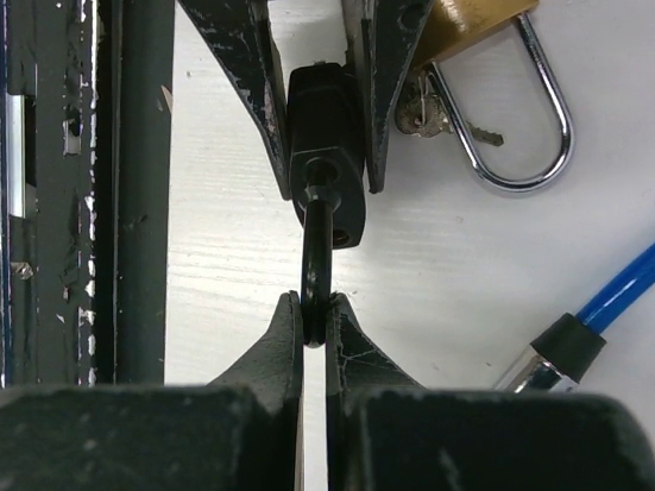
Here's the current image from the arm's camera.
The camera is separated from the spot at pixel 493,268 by 22cm.
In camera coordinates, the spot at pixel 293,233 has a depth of 24cm.
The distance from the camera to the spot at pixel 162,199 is 27cm.
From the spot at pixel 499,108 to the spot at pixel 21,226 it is 27cm.
